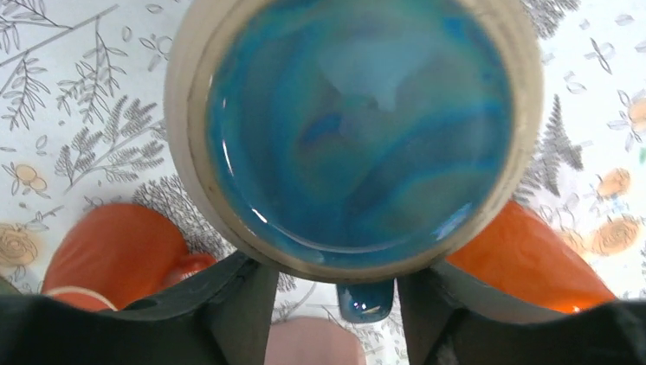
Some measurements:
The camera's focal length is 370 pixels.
The surface at [113, 144] and the blue mug near [353, 123] differ in depth, and the closer of them is the blue mug near [353, 123].
The segment joining the blue mug near [353, 123] and the surface at [41, 155] has a length of 19.7 cm.
The surface at [420, 167] has a depth from the camera of 8.0 cm.
The distance separating the surface at [263, 45] and the surface at [512, 125] is roughly 5.5 cm.
The camera sees the surface at [534, 274] at a depth of 15.5 cm.
Of the surface at [233, 22] and the surface at [41, 155], the one farther from the camera is the surface at [41, 155].
Measured from the camera, the surface at [263, 45] is 7.4 cm away.
The estimated depth of the surface at [512, 125] from the camera is 7.9 cm.
